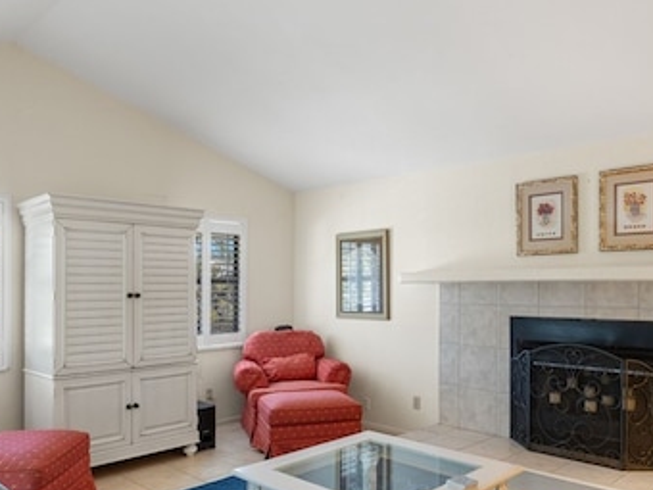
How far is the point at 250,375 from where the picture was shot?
4.79m

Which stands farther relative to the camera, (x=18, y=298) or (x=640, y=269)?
(x=18, y=298)

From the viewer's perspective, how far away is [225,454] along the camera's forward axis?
4.40 m

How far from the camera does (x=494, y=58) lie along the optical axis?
10.7 ft

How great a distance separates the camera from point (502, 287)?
13.9 ft

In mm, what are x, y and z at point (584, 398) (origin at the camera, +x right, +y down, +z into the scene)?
(1708, 1020, 3688)

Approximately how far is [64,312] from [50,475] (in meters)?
1.21

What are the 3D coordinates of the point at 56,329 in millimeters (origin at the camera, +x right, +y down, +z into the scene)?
(-1806, 575, 3857)

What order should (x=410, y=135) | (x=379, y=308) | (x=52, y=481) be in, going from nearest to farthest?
1. (x=52, y=481)
2. (x=410, y=135)
3. (x=379, y=308)

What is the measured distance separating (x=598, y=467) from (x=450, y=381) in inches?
50.7

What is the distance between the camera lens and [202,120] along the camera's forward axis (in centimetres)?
488

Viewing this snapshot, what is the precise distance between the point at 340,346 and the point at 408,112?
7.86 ft

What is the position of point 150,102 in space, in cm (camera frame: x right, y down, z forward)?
(-143, -115, 480)

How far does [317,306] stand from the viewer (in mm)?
5691

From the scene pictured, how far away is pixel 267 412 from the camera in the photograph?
167 inches

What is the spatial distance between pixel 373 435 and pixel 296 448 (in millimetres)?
995

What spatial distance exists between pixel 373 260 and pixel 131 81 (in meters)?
2.46

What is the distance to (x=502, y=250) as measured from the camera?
426cm

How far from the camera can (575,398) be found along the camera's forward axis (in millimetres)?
3745

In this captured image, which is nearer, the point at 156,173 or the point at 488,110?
the point at 488,110

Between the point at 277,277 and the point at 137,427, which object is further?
the point at 277,277

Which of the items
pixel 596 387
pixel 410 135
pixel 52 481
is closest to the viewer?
pixel 52 481

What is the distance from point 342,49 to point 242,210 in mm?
2437
